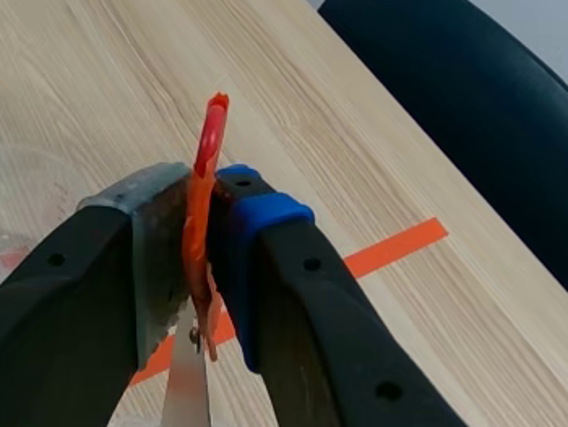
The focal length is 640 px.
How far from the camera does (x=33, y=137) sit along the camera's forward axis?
497 millimetres

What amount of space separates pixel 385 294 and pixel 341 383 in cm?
44.4

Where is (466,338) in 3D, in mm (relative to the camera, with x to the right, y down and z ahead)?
(141, 96, 502)

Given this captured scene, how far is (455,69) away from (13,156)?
1.418 feet

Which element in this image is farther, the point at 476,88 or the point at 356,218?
the point at 476,88

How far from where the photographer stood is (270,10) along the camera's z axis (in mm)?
674

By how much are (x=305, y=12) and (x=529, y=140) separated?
27.2 centimetres

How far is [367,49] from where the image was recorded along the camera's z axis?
0.677m

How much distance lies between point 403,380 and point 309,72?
586 mm

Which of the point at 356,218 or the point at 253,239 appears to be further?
the point at 356,218

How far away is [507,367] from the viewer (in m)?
0.497

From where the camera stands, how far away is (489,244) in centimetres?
56.5

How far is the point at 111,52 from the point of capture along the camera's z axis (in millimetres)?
573

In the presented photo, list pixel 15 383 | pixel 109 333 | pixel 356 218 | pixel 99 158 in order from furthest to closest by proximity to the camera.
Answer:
pixel 356 218 → pixel 99 158 → pixel 109 333 → pixel 15 383

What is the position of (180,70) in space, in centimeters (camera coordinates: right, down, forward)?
(-9.6, -13.3, 58.4)

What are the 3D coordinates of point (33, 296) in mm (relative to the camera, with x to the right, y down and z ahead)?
(-32, 10, 79)

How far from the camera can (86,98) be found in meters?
0.534

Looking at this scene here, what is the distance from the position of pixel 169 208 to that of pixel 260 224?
2.1 centimetres

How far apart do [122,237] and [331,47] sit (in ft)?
1.959

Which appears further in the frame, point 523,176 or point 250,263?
point 523,176

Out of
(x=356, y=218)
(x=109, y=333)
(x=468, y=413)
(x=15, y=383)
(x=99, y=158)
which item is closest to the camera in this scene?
(x=15, y=383)

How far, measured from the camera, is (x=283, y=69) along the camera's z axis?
0.624 metres

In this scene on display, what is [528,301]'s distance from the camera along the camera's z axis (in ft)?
1.772
